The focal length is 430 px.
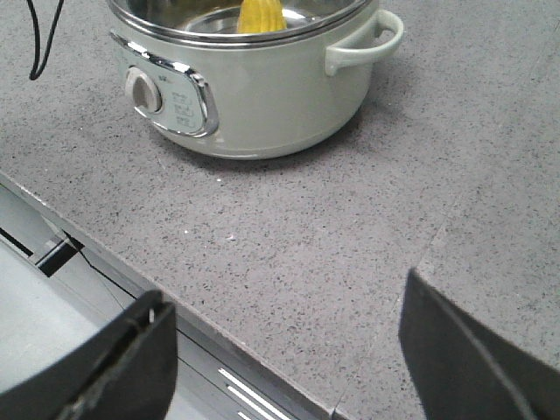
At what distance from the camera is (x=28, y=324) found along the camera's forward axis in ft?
4.07

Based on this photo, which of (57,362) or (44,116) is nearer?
(57,362)

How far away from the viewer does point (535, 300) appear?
327mm

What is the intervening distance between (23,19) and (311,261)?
0.54 metres

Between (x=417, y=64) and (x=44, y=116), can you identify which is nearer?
(x=44, y=116)

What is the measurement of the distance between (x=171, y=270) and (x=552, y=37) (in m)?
0.53

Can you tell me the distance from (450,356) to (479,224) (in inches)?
12.44

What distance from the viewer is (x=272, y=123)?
14.15 inches

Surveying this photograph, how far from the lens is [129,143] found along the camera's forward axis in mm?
442

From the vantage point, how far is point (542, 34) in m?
0.54

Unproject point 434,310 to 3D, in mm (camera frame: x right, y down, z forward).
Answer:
(34, 24, 95)

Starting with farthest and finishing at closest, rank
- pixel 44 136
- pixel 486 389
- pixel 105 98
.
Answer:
pixel 105 98 → pixel 44 136 → pixel 486 389

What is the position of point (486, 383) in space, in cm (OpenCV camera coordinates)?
(3.4, 3.0, 7.1)

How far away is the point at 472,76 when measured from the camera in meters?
0.49

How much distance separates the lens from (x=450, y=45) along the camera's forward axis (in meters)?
0.53

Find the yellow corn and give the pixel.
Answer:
(261,13)

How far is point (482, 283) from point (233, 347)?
0.20 m

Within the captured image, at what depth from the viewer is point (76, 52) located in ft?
1.79
